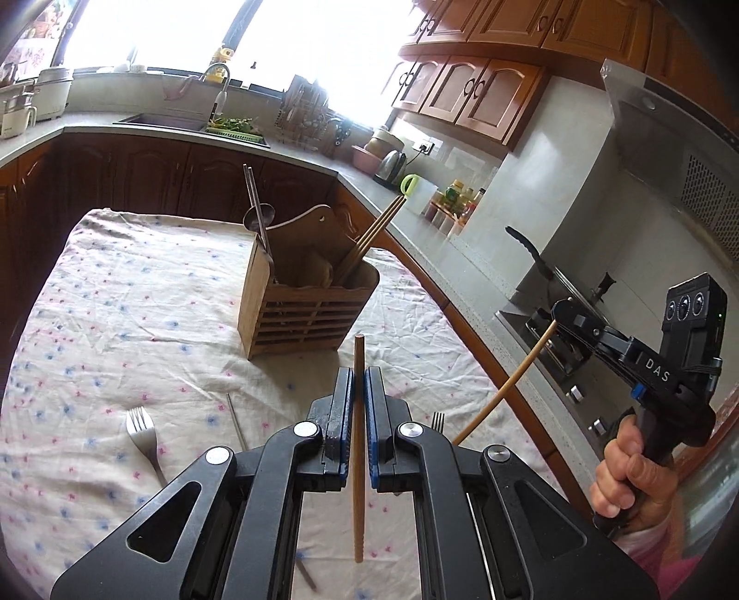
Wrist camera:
Of point (382, 437) and point (249, 224), which sits deeper in the scene?
Point (249, 224)
Of point (308, 158) and point (136, 314), which sits deeper in the scene?
Point (308, 158)
Of point (227, 90) and point (257, 417), which sits deeper in the scene?
Point (227, 90)
How far into the scene is point (507, 288), counting from the camera?
87.0 centimeters
